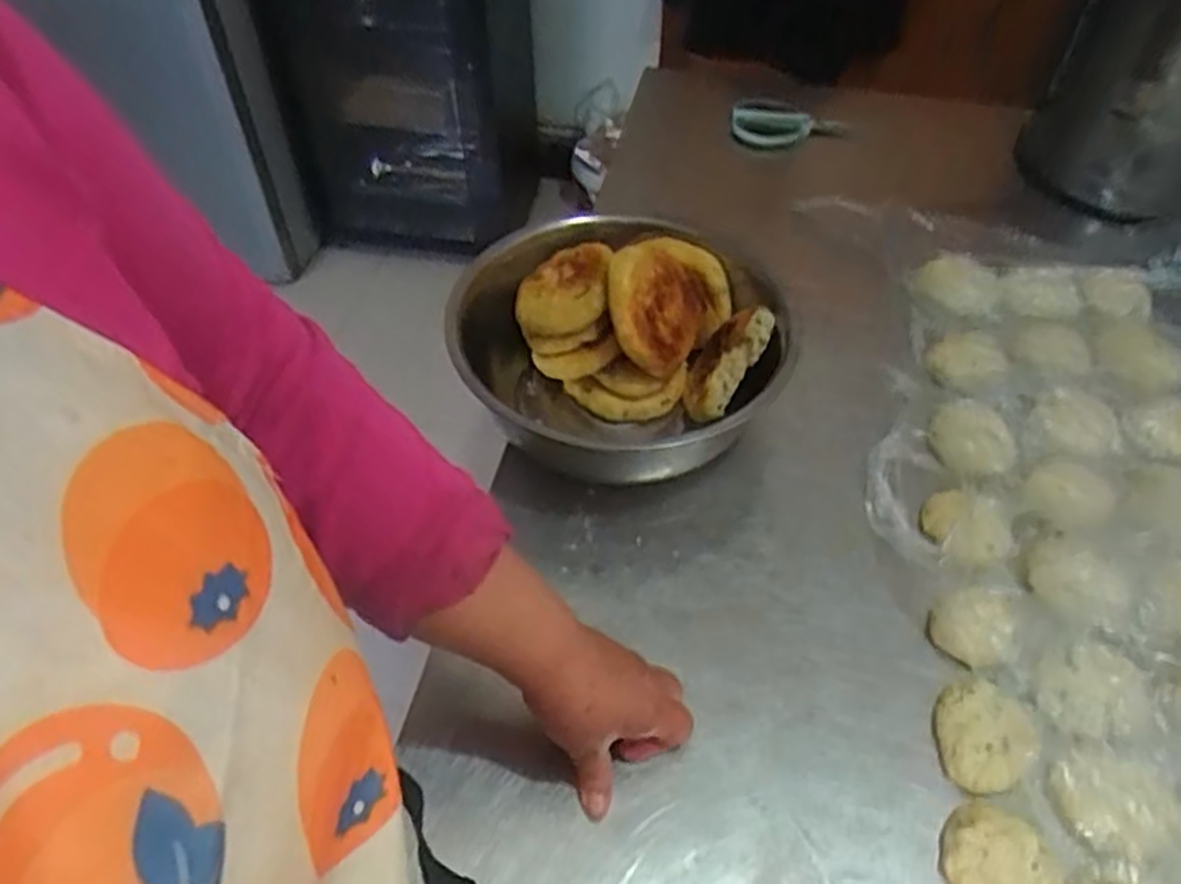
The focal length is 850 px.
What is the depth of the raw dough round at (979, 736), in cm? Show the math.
Edges: (982, 679), (982, 796)
Actual size ≈ 7.7 cm
Size in the image = 796 − 679 = 117 px
Distance from the camera = focal length × actual size ÷ size in the image = 850 × 7.7 ÷ 117 = 55.9 cm
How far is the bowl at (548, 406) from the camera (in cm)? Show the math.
Edges: (447, 349), (796, 349)
Actual size ≈ 30.6 cm
Size in the image = 796 − 447 = 349 px
Distance from the camera = focal length × actual size ÷ size in the image = 850 × 30.6 ÷ 349 = 74.5 cm
